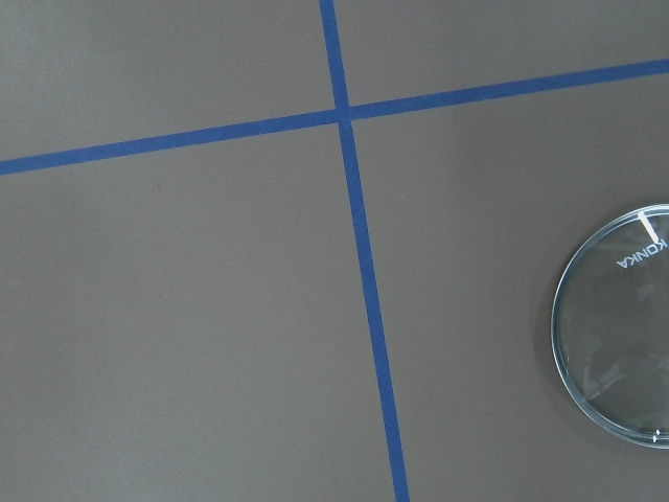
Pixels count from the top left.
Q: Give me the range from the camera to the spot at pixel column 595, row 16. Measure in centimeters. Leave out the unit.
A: 35.1
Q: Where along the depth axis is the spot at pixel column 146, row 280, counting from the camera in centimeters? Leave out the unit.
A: 35.6
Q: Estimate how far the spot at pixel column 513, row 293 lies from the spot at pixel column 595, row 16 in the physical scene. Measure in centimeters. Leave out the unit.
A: 21.0
